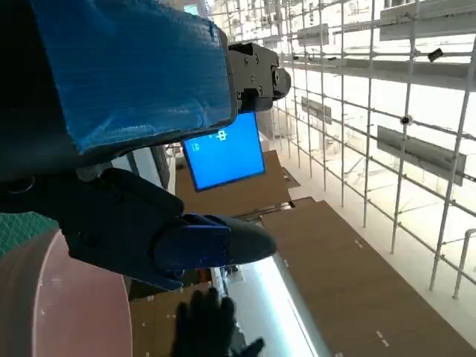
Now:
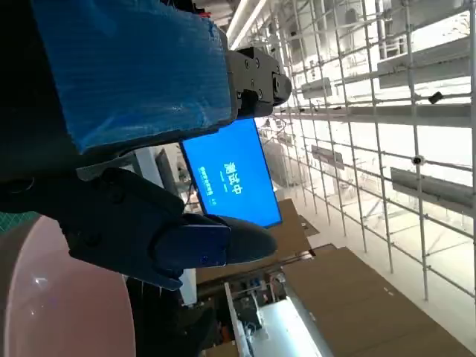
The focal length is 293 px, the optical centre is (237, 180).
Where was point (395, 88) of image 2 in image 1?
[395, 41]
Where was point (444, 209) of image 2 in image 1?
[421, 170]
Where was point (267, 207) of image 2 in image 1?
[251, 159]
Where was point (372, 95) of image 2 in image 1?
[370, 47]
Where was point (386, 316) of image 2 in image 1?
[354, 266]
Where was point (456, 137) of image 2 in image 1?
[449, 100]
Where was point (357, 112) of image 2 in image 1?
[352, 65]
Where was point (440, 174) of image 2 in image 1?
[425, 136]
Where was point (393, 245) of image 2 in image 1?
[369, 202]
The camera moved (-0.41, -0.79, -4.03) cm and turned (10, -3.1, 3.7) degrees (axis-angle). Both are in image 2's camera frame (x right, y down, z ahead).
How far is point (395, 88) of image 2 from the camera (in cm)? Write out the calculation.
Match in image 1: (395, 41)
Lens distortion: small
Corrected for the turn = (395, 41) rotated by (-10, 3.1, -3.7) degrees = (397, 87)
Disparity in x = 397 − 395 = 2 px, too small to triangulate
Estimated depth ≈ 292.7 cm
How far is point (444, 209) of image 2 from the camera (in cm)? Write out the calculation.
Match in image 1: (421, 170)
Lens distortion: small
Corrected for the turn = (421, 170) rotated by (-10, 3.1, -3.7) degrees = (446, 209)
Disparity in x = 446 − 444 = 2 px, too small to triangulate
Estimated depth ≈ 272.7 cm
